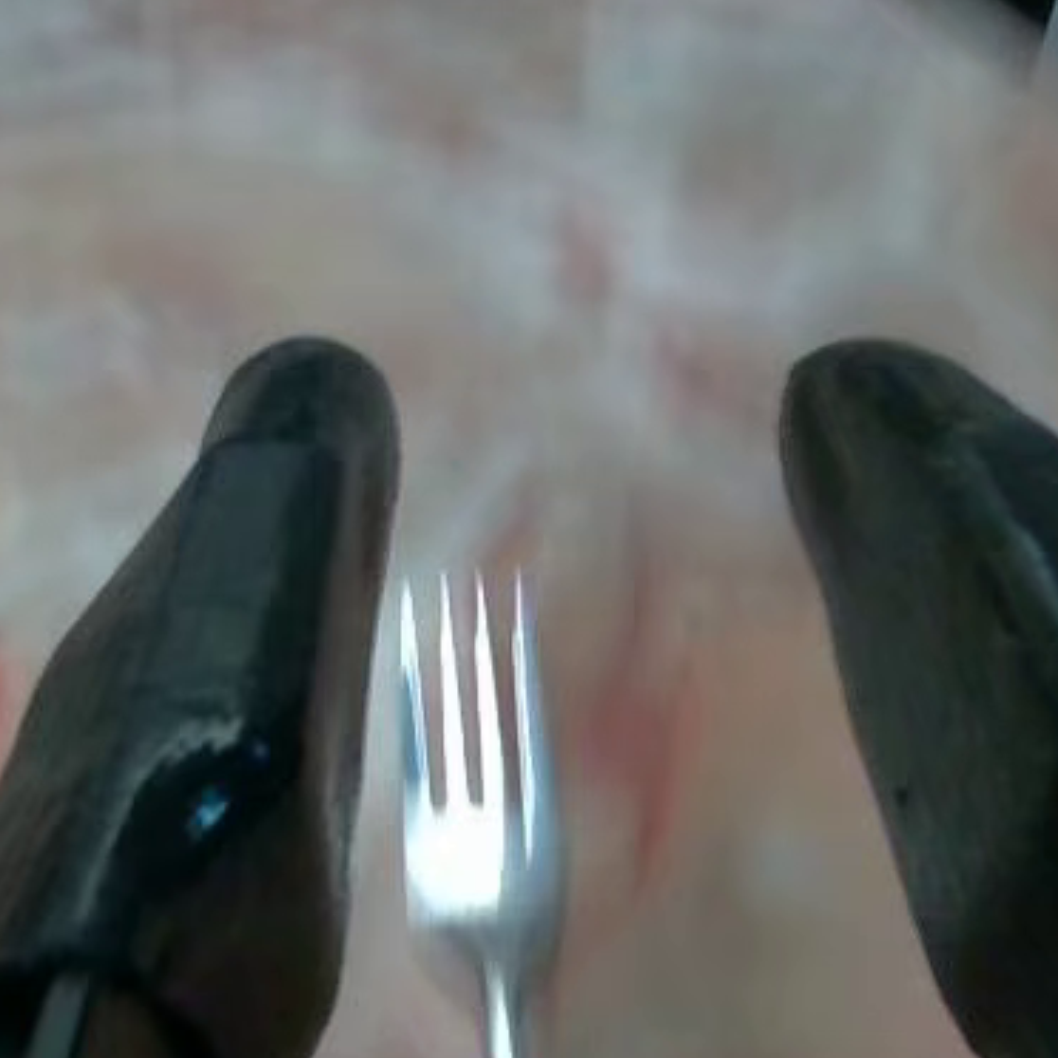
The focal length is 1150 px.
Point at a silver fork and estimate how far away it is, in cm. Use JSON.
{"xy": [467, 826], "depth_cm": 17.0}
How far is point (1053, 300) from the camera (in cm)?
28.4
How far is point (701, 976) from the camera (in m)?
0.154
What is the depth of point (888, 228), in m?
0.309
